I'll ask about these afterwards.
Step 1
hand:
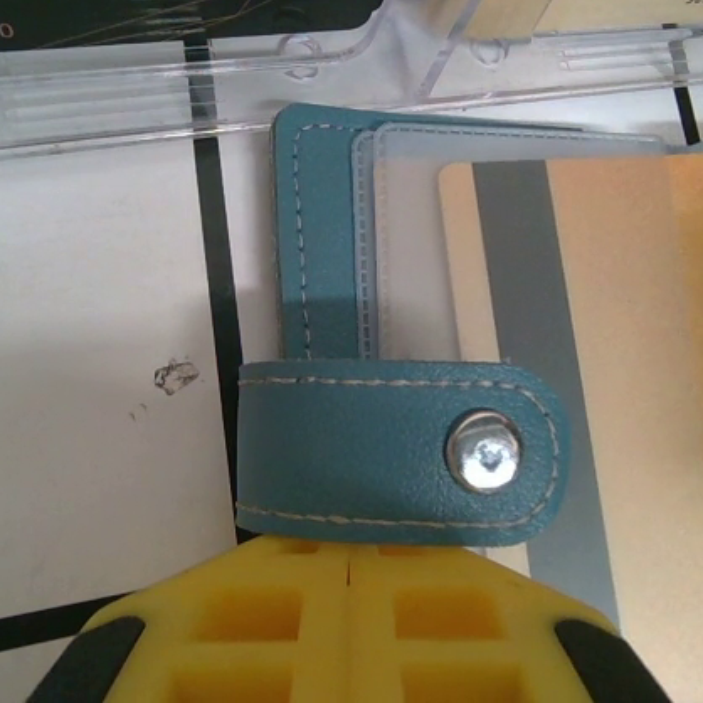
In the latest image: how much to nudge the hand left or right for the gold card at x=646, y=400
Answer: Something like 0.048 m to the right.
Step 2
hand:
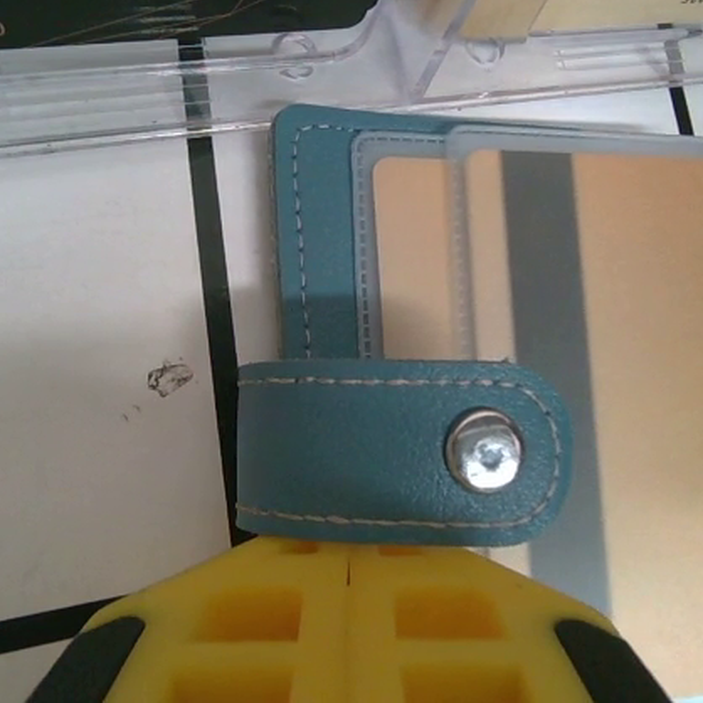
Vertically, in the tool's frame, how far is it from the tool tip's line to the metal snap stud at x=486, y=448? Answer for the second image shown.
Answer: Nudge it 0.027 m up.
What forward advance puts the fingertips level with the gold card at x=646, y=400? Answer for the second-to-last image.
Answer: The gold card at x=646, y=400 is 0.021 m ahead.
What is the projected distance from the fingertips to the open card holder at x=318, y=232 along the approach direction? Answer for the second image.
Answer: Approximately 0.027 m.
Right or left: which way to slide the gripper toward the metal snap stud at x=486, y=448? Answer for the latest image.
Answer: Pretty sure it's right.
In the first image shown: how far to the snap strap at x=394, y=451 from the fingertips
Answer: The fingertips are 0.027 m from the snap strap at x=394, y=451.
